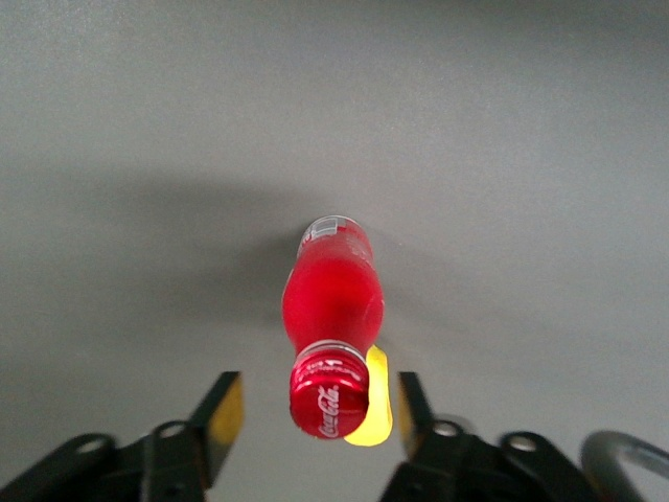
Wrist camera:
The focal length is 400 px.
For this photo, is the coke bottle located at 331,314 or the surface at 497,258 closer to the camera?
the coke bottle located at 331,314
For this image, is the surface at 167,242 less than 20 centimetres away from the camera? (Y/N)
N
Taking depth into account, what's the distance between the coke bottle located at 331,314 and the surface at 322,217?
14.7 centimetres
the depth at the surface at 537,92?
27.0 centimetres
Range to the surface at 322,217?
29.0 centimetres
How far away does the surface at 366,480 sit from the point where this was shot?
36.1 centimetres
